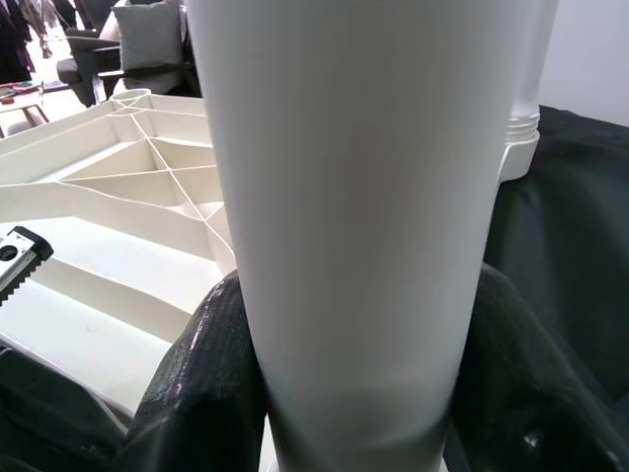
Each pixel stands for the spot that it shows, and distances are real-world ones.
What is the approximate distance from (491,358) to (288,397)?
1.19 inches

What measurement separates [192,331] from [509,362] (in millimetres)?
47

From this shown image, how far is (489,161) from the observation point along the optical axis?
0.053m

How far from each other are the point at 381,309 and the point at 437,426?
28mm

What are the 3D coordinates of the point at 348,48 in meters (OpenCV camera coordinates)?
(0.004, -0.019, 0.042)

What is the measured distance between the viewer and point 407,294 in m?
0.052

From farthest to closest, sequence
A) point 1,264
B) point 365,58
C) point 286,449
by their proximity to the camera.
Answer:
point 1,264 → point 286,449 → point 365,58

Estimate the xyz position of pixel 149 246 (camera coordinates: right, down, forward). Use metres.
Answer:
(-0.137, 0.009, 0.338)

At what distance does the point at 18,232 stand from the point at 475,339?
7.09 inches

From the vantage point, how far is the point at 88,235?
1.135 feet

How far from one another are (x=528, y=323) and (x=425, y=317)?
1.9 cm

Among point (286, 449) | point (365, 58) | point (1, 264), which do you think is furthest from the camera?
point (1, 264)

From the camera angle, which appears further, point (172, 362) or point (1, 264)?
point (1, 264)

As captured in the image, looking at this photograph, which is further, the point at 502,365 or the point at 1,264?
the point at 1,264

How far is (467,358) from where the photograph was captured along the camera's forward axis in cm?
6.2

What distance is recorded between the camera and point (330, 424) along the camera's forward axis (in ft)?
0.200

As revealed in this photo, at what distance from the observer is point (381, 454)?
0.063 metres

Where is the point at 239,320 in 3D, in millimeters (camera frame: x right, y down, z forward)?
(-12, 13, 64)

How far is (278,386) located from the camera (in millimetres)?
62

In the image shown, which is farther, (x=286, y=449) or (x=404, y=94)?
(x=286, y=449)

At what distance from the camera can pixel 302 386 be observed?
0.059 m

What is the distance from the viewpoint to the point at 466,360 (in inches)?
2.47
